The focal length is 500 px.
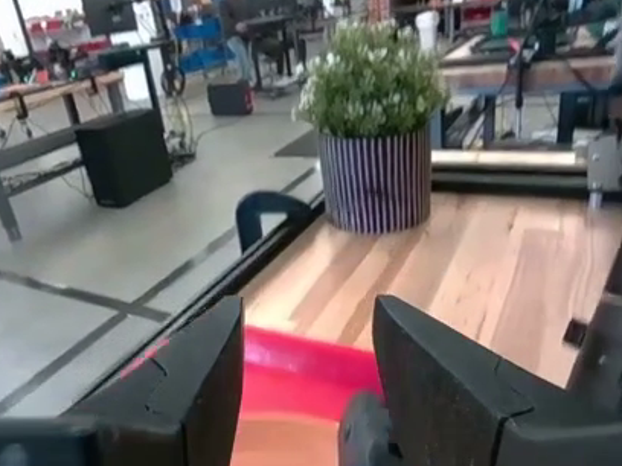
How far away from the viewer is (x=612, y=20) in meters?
1.48

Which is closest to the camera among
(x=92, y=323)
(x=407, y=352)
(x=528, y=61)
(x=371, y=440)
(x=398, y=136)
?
(x=407, y=352)

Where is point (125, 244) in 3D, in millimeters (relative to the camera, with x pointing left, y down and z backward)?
(1046, 64, -2703)

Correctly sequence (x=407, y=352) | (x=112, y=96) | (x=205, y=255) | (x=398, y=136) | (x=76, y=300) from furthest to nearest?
(x=112, y=96) > (x=205, y=255) > (x=76, y=300) > (x=398, y=136) > (x=407, y=352)

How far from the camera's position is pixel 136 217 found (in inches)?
120.03

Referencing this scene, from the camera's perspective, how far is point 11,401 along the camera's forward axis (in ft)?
5.30

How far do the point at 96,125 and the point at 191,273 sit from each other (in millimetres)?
1458

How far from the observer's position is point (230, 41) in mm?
4937

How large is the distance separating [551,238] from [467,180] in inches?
6.39

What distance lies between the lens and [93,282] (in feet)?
7.64

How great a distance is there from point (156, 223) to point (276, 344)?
8.852 feet

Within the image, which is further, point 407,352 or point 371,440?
point 371,440

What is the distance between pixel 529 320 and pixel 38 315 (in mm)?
2211

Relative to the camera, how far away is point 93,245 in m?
2.73

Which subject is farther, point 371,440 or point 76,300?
point 76,300

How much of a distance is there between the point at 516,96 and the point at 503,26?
0.60 meters

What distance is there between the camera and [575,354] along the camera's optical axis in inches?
14.80

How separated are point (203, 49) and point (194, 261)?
3295mm

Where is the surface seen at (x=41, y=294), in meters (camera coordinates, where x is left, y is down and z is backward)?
(1.303, 0.299, -2.280)

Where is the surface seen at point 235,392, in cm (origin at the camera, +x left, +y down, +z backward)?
(1.4, 2.9, -8.8)

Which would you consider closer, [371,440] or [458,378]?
[458,378]

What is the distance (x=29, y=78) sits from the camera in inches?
130.33

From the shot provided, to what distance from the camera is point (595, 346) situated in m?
0.17
